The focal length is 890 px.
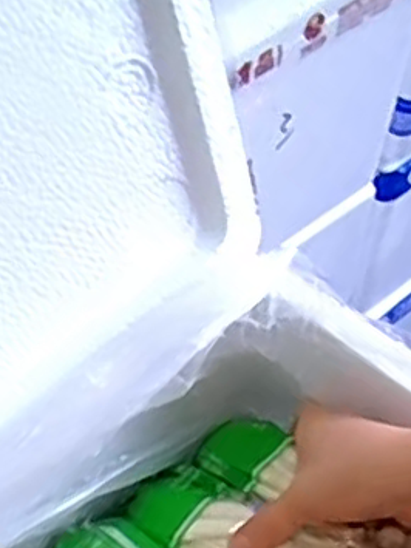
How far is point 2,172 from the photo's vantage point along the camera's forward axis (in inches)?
15.47

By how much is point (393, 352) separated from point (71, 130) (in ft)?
0.684

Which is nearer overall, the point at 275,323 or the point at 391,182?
the point at 275,323

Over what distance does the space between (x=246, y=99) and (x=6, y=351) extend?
0.314 meters

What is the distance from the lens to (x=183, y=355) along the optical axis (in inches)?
17.55

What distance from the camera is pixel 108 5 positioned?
407 mm

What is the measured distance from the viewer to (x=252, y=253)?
49.8 cm

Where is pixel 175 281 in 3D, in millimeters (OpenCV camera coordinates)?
(-16, 4, 479)

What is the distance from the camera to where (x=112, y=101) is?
423 millimetres

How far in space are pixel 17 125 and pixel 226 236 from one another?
0.142 meters

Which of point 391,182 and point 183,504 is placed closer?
point 183,504

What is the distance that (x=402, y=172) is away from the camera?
92.9cm

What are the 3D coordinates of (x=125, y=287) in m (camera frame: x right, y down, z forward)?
(-0.041, 0.008, 0.463)

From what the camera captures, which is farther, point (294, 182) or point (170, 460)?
point (294, 182)

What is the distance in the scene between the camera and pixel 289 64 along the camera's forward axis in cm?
66.1

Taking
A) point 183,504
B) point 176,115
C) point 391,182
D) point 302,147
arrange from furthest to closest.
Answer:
1. point 391,182
2. point 302,147
3. point 183,504
4. point 176,115

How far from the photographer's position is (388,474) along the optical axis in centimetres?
42.3

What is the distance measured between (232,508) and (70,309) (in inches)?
5.99

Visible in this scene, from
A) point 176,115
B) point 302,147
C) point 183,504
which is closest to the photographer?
point 176,115

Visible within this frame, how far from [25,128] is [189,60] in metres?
0.089

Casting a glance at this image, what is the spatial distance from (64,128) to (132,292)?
9.7 centimetres

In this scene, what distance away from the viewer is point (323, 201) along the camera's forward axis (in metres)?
0.876

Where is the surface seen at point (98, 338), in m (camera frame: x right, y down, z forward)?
(-0.055, 0.033, 0.453)
